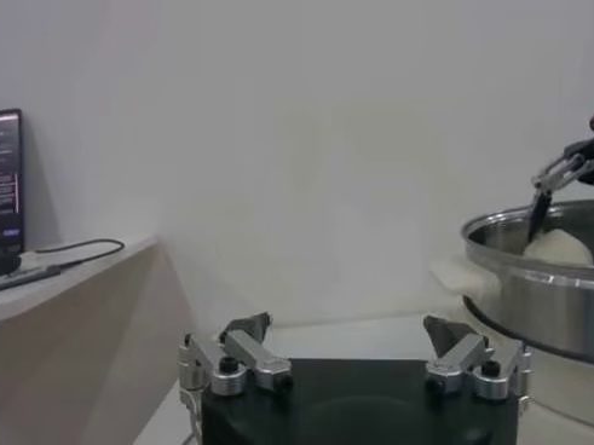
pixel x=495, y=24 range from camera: 64.0 centimeters.
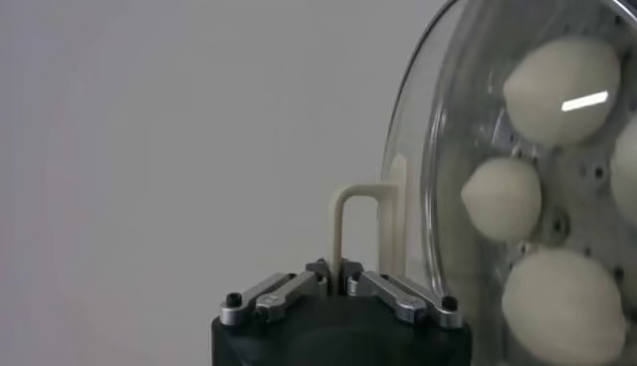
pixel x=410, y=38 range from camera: 55.8 centimeters.
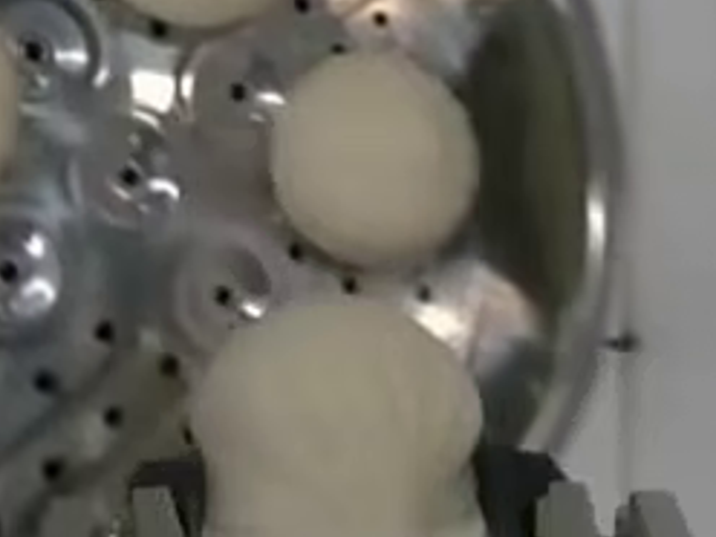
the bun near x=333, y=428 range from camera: 22.8 centimeters.
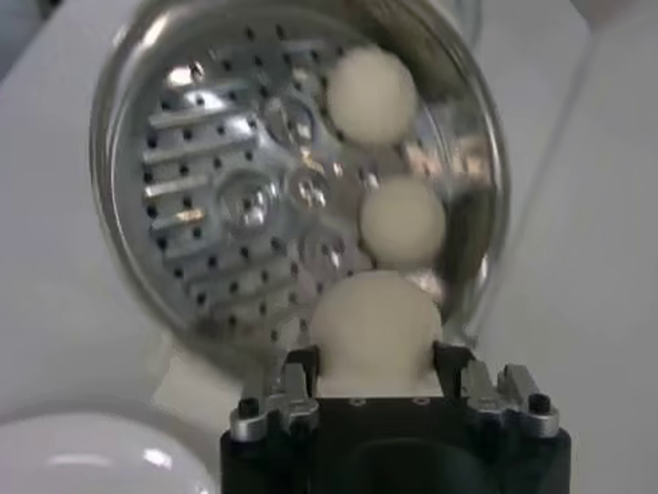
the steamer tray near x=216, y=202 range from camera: 33.1 centimeters.
